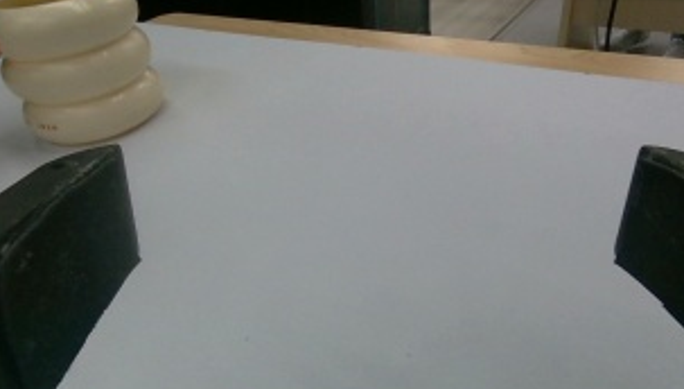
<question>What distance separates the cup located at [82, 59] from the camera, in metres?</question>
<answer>0.325 metres</answer>
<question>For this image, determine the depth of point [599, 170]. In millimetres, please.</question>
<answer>265 millimetres</answer>
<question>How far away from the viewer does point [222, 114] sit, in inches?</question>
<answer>15.1 inches</answer>
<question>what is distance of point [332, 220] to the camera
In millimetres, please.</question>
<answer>259 millimetres</answer>
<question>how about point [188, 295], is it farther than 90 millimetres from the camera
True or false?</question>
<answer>True</answer>
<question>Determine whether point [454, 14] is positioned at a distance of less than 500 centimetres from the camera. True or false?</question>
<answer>True</answer>
